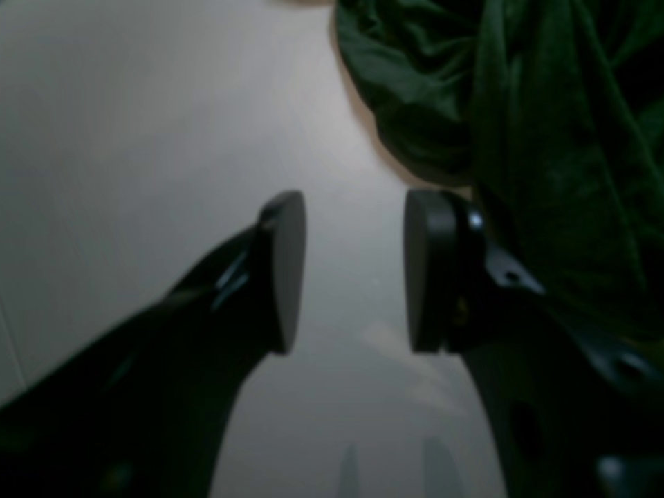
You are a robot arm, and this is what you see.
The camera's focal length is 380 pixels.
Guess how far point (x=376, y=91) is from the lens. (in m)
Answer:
0.227 m
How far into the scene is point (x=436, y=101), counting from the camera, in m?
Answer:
0.208 m
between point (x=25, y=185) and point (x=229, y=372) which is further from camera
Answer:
point (x=25, y=185)
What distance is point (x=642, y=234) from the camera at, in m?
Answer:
0.157 m
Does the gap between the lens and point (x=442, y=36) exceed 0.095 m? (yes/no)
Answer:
yes
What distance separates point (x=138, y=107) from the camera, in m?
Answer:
0.270 m
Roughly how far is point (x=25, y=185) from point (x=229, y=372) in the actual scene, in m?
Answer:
0.259 m
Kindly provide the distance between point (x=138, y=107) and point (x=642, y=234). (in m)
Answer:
0.308 m
